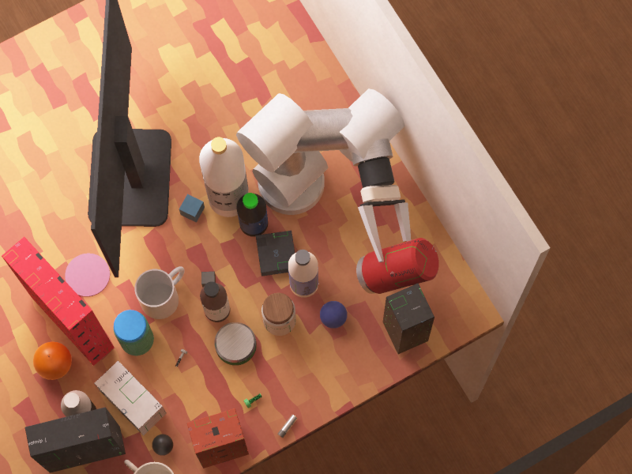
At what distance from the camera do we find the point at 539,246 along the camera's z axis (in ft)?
8.413

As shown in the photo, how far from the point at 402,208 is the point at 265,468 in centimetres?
105.1

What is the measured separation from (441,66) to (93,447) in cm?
173.2

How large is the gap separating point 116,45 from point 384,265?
68.7 cm

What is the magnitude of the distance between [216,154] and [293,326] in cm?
41.5

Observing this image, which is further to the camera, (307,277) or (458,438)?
(458,438)

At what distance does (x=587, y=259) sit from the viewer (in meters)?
3.929

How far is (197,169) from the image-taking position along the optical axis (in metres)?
3.158

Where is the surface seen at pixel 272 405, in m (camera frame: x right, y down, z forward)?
(-0.089, 0.344, 2.999)

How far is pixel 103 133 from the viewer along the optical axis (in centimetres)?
276.2

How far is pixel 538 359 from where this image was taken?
12.622 ft

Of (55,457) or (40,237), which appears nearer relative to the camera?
(55,457)

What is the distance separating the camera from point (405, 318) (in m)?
2.849

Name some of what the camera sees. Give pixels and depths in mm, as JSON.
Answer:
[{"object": "battery", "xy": [287, 426], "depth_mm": 2972}, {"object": "box", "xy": [58, 300], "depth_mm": 2761}]

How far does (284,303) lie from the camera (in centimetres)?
295.7

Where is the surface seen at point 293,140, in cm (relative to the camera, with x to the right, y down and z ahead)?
(-4.4, -19.1, 289.7)

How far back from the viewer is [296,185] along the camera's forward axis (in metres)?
3.016
